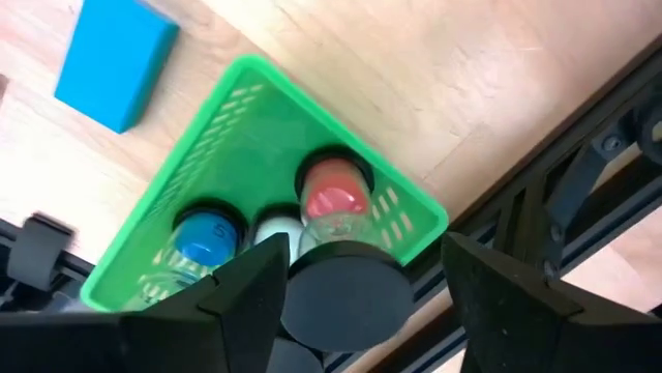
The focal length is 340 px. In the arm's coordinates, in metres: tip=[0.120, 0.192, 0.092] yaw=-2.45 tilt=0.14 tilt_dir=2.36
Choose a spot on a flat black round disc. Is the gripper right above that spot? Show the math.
Flat black round disc: pixel (343, 296)
Going straight down, the gripper lands at: (364, 246)
Error right in the picture ≈ -0.007 m
Error up in the picture ≈ -0.010 m
Picture right, in the arm's axes = (cos(yaw), sin(yaw)) = (cos(-2.45), sin(-2.45)) = (-0.770, -0.638)
Picture up, in the arm's axes = (-sin(yaw), cos(yaw)) = (0.638, -0.770)
Move = error right × picture right + error up × picture up = -0.007 × (-0.770, -0.638) + (-0.010) × (0.638, -0.770) = (-0.001, 0.012) m
New position = tip + move = (0.120, 0.192) + (-0.001, 0.012) = (0.119, 0.204) m
Length of the move = √((-0.001)² + 0.012²) = 0.012 m
Lined up (within 0.02 m)? 0.012 < 0.02, so yes
